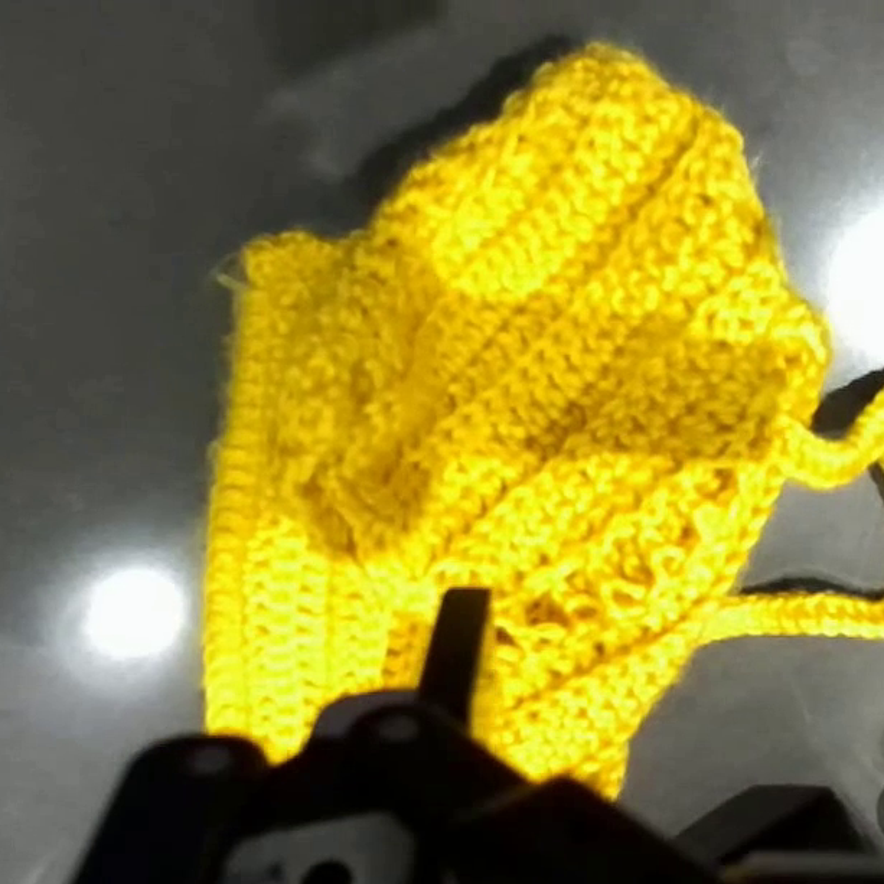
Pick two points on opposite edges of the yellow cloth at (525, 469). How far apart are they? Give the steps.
Real span ≈ 13.7 cm
Edges: (374, 217), (661, 694)
Apparent span = √((661 − 374)² + (694 − 217)²) = 557 px
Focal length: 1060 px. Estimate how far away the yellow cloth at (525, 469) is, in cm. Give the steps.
Depth = focal length × real span ÷ apparent span = 1060 × 13.7 ÷ 557 = 26.1 cm
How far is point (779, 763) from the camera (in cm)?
34.2
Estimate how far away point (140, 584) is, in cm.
32.3
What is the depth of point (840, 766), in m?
0.342
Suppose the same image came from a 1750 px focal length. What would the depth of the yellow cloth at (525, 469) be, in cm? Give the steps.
Depth = focal length × real span ÷ apparent span = 1750 × 13.7 ÷ 557 = 43.0 cm
